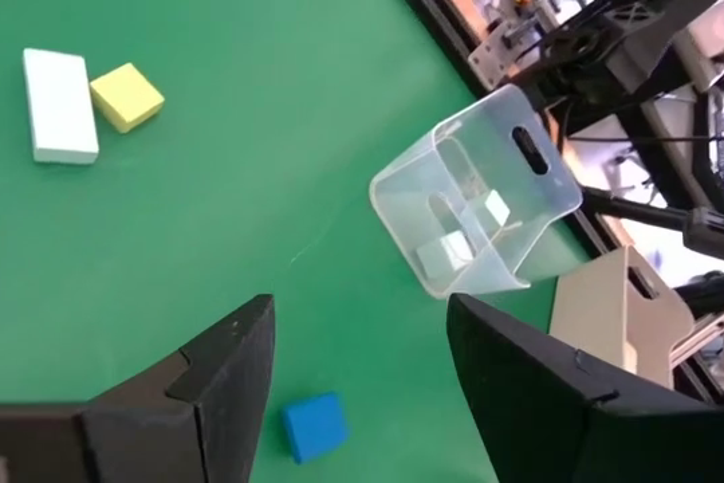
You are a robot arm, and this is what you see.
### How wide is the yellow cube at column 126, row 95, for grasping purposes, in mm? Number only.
33

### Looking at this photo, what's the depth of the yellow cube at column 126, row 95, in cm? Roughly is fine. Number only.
25

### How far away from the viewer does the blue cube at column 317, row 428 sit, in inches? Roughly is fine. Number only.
10

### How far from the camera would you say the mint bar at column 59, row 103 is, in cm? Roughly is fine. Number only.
22

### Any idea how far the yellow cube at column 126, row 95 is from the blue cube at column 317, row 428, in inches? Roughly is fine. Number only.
9

